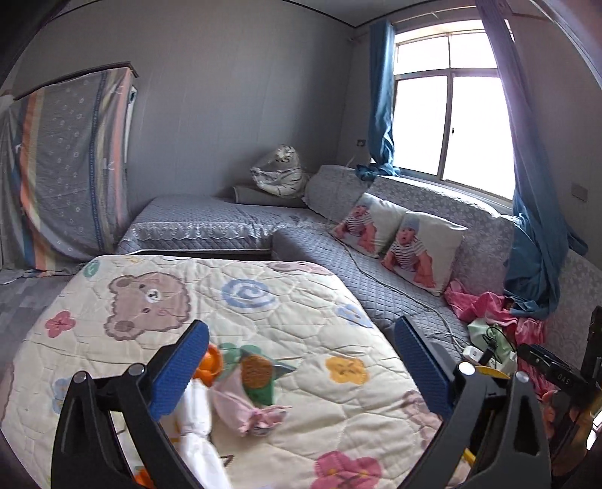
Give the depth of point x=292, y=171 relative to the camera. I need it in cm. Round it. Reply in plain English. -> The range from the camera to point x=292, y=171 is 220 cm.
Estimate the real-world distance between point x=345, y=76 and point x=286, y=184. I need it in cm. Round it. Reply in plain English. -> From point x=345, y=76 to point x=286, y=184 it is 165 cm.
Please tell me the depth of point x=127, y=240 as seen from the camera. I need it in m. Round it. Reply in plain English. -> The distance from the camera to point x=127, y=240 is 1.07 m.
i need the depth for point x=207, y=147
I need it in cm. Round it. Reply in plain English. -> The camera sees point x=207, y=147 at a depth of 196 cm.
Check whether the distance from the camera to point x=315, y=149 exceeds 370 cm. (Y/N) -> N
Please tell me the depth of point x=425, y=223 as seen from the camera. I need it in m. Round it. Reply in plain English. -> From the viewpoint of this photo, point x=425, y=223 is 1.08 m away.
